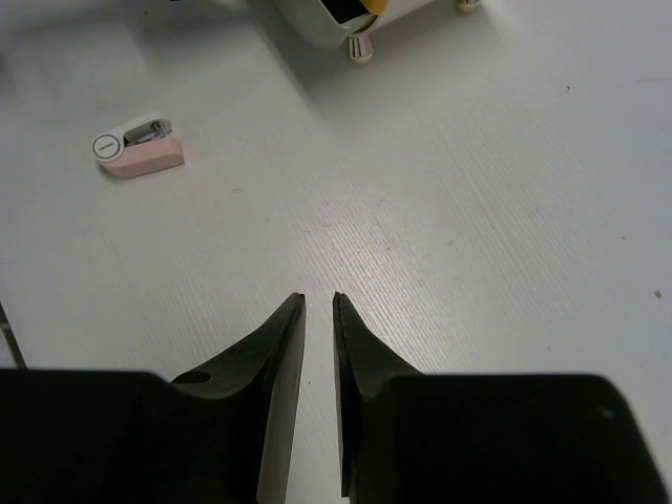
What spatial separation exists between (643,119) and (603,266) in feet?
0.52

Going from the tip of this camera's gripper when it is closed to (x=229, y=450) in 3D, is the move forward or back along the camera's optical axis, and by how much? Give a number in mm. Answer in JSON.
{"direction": "back", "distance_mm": 93}

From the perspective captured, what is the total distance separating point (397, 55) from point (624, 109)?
0.23 meters

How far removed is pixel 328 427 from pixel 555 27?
438mm

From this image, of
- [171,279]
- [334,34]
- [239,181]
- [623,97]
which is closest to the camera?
[334,34]

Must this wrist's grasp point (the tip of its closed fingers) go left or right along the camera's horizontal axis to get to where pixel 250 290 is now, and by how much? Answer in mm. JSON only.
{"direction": "left", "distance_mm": 63}

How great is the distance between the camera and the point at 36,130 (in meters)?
0.35

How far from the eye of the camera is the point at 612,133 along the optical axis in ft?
1.26

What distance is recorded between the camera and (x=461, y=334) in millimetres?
334

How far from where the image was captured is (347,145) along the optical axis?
1.203 ft

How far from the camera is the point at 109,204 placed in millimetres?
342

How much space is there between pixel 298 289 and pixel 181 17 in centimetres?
28.5

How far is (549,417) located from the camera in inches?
1.27

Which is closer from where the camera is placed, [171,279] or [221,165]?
[171,279]

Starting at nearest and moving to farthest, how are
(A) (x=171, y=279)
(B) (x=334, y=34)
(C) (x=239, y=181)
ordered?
1. (B) (x=334, y=34)
2. (A) (x=171, y=279)
3. (C) (x=239, y=181)

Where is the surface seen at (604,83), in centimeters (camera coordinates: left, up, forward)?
(-26.2, 17.1, 39.8)

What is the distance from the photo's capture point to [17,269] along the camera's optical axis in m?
0.33

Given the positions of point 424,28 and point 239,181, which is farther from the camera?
point 424,28

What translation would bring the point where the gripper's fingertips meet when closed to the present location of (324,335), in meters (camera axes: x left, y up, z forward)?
(0.003, -0.045, 0.178)

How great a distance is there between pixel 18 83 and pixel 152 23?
0.426 ft

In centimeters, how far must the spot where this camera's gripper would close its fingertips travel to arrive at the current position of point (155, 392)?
11.4

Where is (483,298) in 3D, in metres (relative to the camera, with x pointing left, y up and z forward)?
(-0.123, -0.034, 0.342)

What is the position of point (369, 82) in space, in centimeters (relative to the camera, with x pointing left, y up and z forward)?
(-3.1, 16.4, 38.3)

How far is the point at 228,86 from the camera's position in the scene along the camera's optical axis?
0.37 metres

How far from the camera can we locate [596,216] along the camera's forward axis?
365mm

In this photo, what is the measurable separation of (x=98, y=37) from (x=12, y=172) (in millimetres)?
147

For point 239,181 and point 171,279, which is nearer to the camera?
point 171,279
